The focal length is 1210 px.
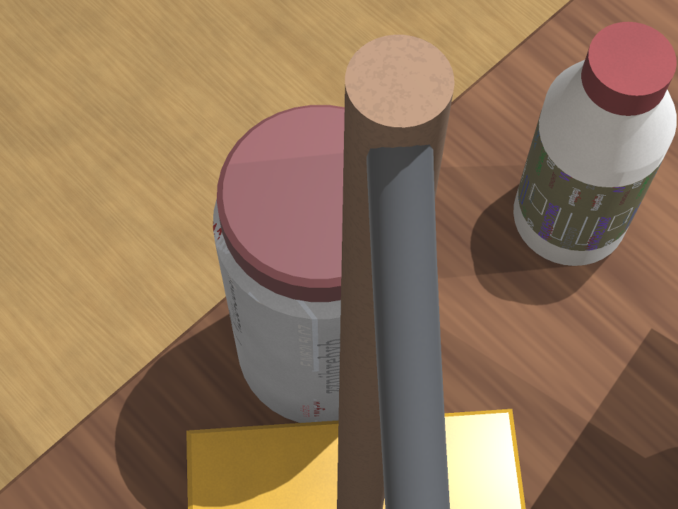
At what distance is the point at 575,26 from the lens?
0.56 m

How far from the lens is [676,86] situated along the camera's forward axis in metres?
0.55

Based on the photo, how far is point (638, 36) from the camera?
0.42 meters

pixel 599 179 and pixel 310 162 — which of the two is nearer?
pixel 310 162

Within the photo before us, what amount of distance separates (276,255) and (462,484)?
0.14 meters

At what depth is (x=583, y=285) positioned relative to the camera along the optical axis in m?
0.51

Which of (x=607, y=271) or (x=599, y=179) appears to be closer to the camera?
(x=599, y=179)

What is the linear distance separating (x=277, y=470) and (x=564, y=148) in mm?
161

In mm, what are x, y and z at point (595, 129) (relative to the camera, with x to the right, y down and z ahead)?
(91, -44, 427)

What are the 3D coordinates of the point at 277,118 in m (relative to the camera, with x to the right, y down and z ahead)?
(-0.019, -0.043, 0.379)

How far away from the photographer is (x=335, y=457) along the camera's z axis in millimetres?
460

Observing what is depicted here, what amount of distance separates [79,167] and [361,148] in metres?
1.21

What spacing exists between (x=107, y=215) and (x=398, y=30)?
40.8 centimetres

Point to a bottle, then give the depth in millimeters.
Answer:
[597, 145], 431 millimeters

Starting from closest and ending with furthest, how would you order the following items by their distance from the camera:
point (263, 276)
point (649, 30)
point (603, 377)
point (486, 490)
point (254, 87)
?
point (263, 276) < point (649, 30) < point (486, 490) < point (603, 377) < point (254, 87)

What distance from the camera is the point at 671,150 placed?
53.4cm

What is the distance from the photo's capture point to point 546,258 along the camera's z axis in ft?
1.68

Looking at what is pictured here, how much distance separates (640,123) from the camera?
424 millimetres
